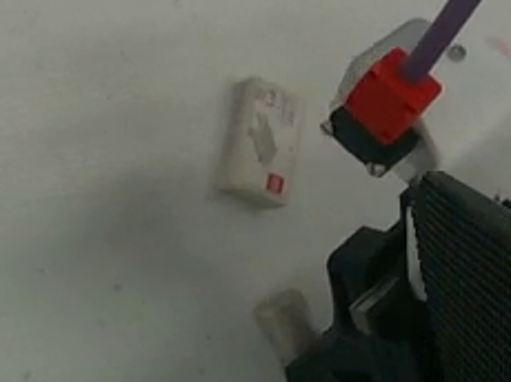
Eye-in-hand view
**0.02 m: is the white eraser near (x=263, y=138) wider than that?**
Yes

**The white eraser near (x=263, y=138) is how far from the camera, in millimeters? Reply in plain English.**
The white eraser near (x=263, y=138) is at a depth of 388 mm.

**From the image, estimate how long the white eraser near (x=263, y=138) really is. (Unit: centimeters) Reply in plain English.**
The overall length of the white eraser near (x=263, y=138) works out to 5.4 cm.

